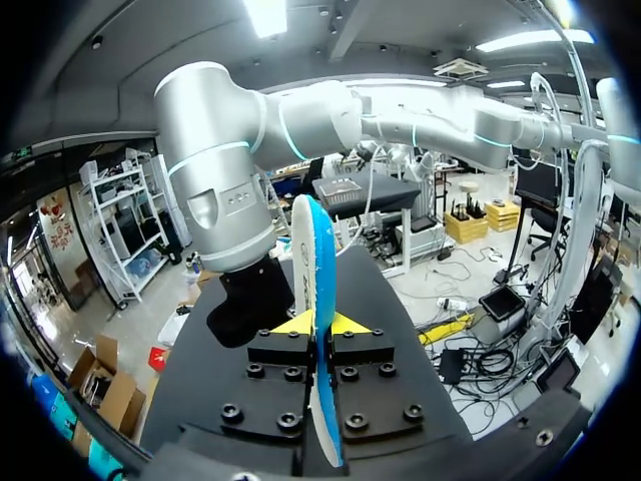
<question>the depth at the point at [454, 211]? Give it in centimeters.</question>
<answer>209</answer>
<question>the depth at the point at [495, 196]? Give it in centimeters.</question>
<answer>279</answer>
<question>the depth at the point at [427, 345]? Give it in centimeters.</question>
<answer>103</answer>
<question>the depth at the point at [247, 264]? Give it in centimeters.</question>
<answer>20</answer>
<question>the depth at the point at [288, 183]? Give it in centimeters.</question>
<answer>431</answer>
